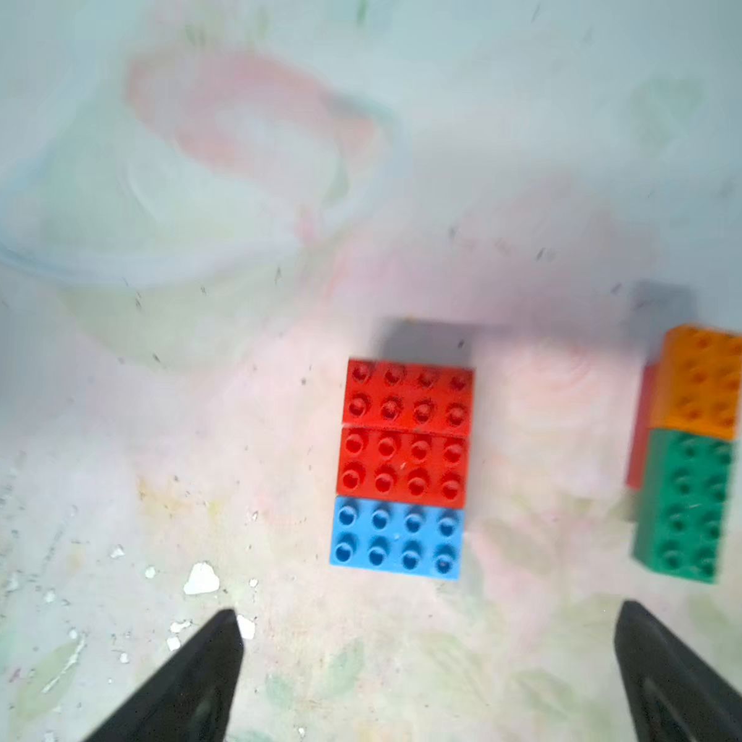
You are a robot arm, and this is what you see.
The gap between the jaw tips and the blue lego brick at (389, 537) is about 11.0 cm.
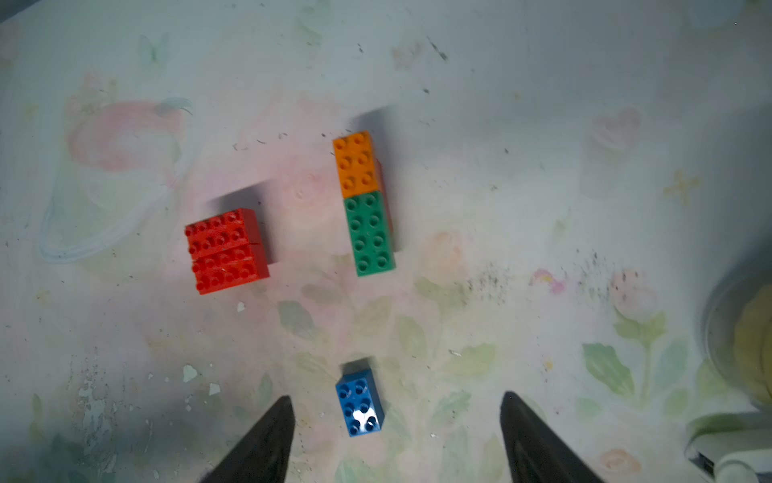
The gap between the jaw tips and the green brick at (366, 207) is about 16.1 cm.
